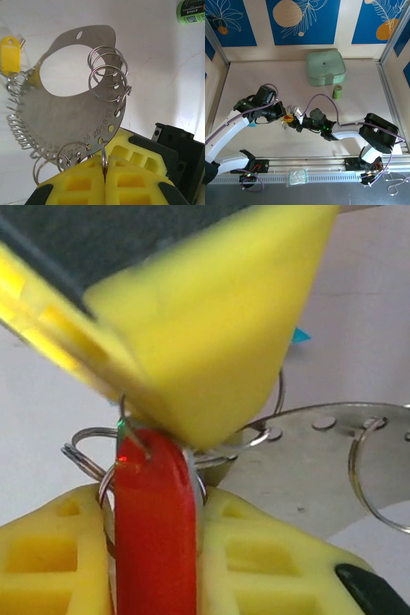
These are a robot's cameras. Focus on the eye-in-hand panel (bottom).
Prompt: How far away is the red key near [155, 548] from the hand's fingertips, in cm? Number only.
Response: 3.0

